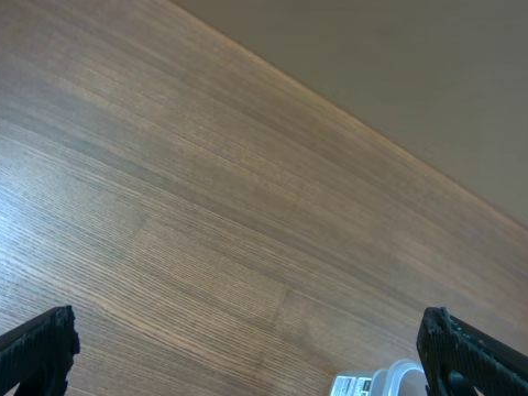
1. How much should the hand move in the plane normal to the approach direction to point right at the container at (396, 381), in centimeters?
right by 11.6 cm, then down by 17.8 cm
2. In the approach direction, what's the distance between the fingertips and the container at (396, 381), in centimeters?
11.6 cm
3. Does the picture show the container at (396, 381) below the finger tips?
yes
